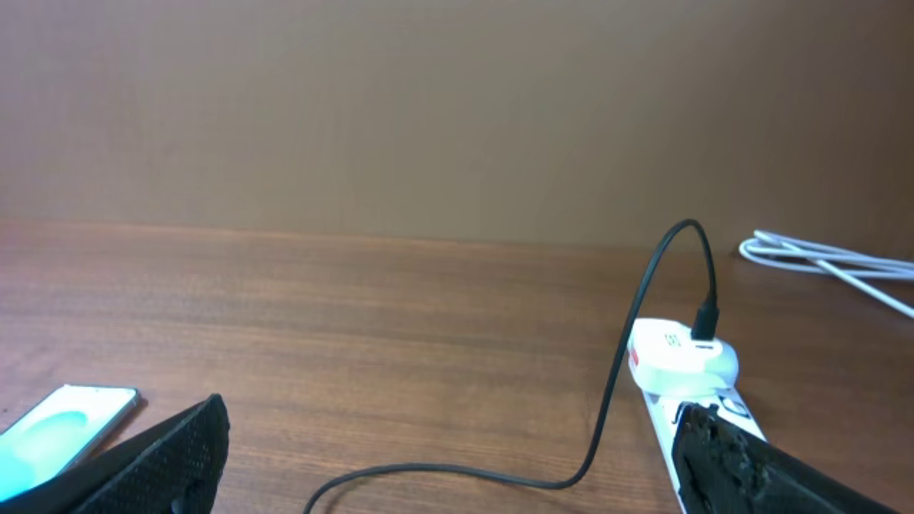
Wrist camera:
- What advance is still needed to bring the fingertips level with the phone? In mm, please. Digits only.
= 163
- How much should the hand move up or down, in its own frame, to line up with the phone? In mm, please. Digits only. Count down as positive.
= 174
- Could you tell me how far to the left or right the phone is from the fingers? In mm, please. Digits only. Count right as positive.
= -275
